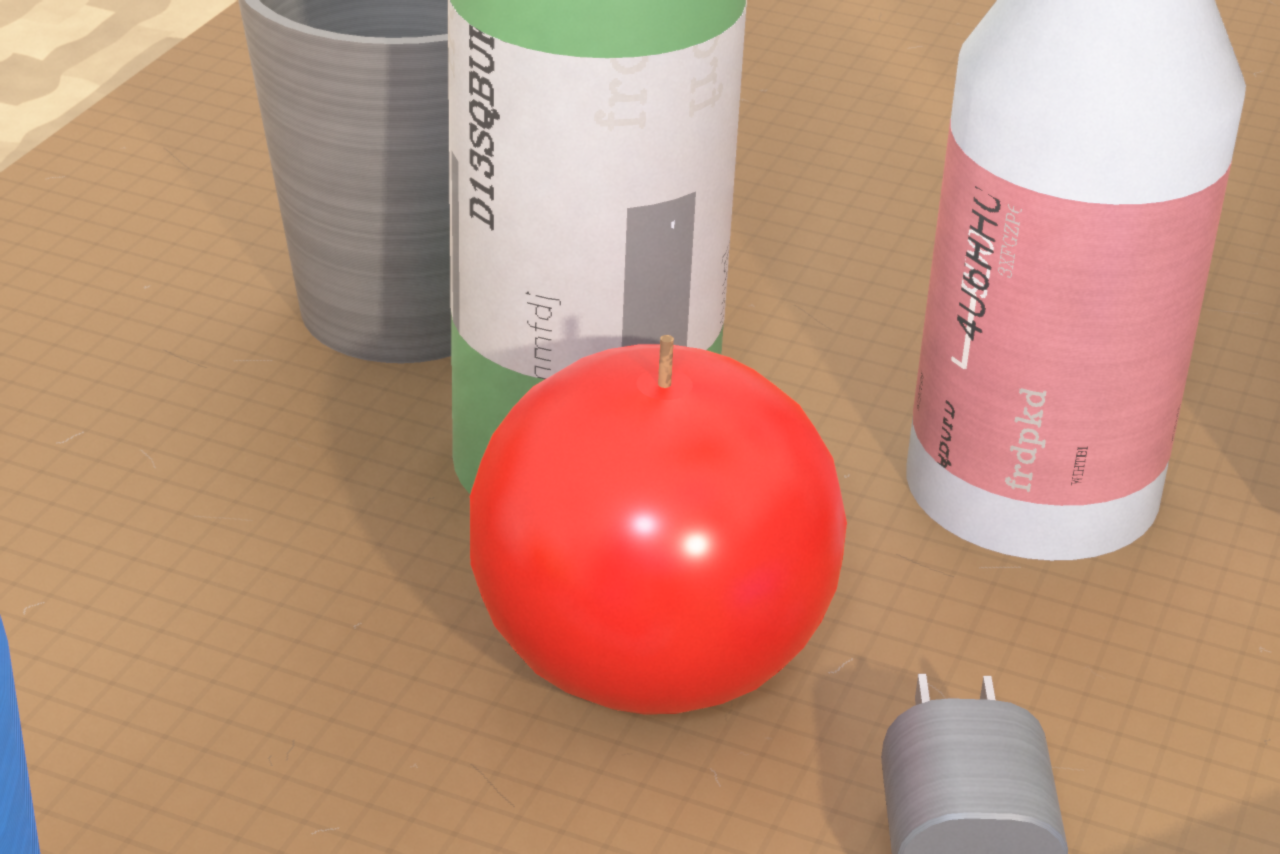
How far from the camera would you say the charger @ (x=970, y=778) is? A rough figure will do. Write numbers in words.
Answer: four hundred fourteen millimetres
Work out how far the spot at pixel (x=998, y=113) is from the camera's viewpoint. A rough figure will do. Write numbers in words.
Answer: four hundred sixty millimetres
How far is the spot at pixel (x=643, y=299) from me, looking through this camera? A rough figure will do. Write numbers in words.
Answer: four hundred seventy-nine millimetres
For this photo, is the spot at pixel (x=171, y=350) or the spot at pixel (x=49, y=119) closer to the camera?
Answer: the spot at pixel (x=171, y=350)
